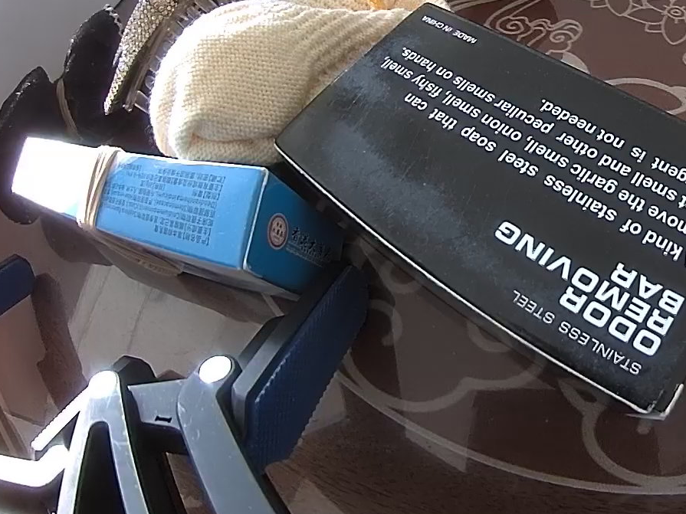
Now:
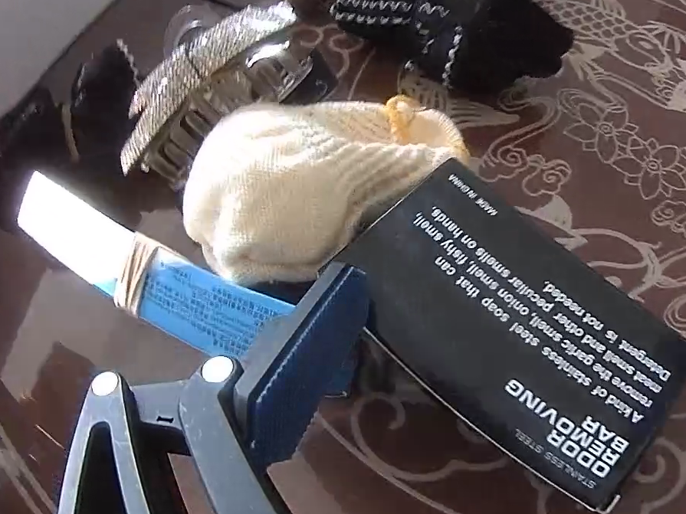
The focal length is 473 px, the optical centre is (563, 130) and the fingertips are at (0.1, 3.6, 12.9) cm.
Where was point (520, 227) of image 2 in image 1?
[506, 48]
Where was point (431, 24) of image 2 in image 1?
out of view
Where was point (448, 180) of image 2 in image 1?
[420, 21]
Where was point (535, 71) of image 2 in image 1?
out of view
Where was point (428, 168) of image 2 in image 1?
[400, 19]
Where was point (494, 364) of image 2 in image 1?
[479, 205]
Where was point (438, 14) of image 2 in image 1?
out of view
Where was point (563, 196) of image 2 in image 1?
[576, 52]
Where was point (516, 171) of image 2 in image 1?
[519, 37]
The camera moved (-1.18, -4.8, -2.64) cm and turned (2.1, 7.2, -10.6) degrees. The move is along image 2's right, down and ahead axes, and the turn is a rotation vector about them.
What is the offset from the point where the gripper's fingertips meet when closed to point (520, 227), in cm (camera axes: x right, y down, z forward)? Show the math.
In image 1: (506, 48)
Lens distortion: small
Without the rotation = (506, 48) rotated by (-2.1, -7.2, 10.6) degrees = (460, 49)
Shift in y = 49 - 227 = -178 px
Pixels from centre = 49 - 130 = -81 px
Depth = (focal length * move down - pixels from centre * move ahead) / shift = (473 * (-4.8) - (-81) * (-2.64)) / (-178) = (-2270.4 - 213.84) / (-178) = -2484.24 / (-178) = 14.0 cm
Right of the camera = (x - centre x) * depth / focal length = (520 - 563) * 14.0 / 473 = -1.3 cm
Down from the camera = (y - centre y) * depth / focal length = (227 - 130) * 14.0 / 473 = 2.9 cm
From the fingertips = (right, down, depth) - fingertips = (-1.3, 2.9, 14.0) - (0.1, 3.6, 12.9) = (-1.4, -0.7, 1.1) cm
If I closed now, would that point be between the fingertips? maybe
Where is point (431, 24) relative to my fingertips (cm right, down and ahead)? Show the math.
In image 1: out of view, so can't triangulate
Estimated depth ≈ 18.8 cm
Right of the camera ≈ -5.5 cm
Down from the camera ≈ -4.4 cm
From the fingertips = (right, down, depth) - fingertips = (-5.5, -4.4, 18.8) - (0.1, 3.6, 12.9) = (-5.6, -8.0, 5.9) cm
If I closed now, would that point be between the fingertips? no
